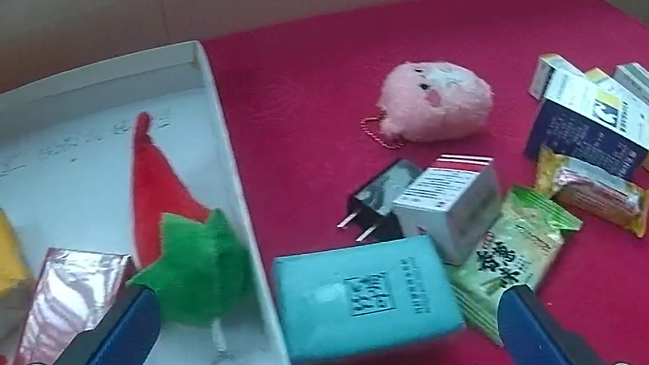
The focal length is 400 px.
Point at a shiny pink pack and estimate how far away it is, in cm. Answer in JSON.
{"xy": [72, 303], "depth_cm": 15.0}
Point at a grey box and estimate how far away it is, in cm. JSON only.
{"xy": [449, 210], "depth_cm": 17.4}
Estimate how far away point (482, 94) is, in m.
0.245
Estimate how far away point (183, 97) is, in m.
0.297
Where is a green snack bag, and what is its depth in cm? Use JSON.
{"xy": [513, 256], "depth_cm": 18.8}
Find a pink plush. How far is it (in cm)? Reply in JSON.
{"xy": [433, 109], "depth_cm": 23.8}
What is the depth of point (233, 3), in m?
0.362
